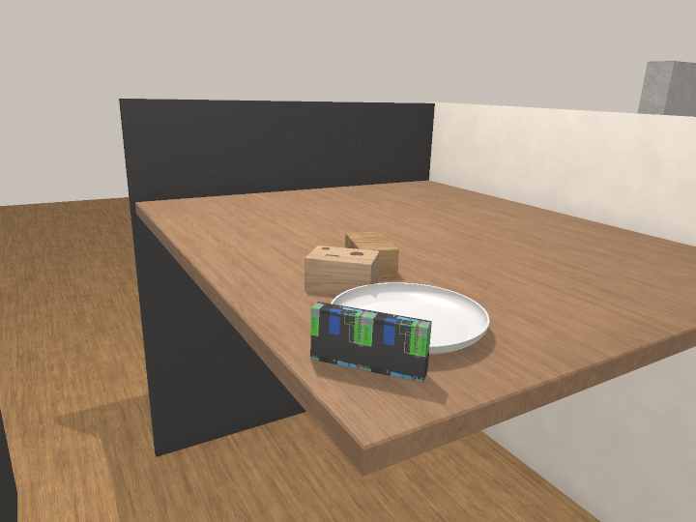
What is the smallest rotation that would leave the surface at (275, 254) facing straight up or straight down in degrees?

0°

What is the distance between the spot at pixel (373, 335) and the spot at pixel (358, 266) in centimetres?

20.7 cm

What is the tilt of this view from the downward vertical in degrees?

72°

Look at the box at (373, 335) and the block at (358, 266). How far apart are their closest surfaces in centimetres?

17.2 cm

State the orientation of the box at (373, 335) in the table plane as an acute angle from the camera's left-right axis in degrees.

20°

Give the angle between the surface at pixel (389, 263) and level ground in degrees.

90°

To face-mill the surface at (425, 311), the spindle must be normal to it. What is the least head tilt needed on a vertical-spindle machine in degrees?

0°

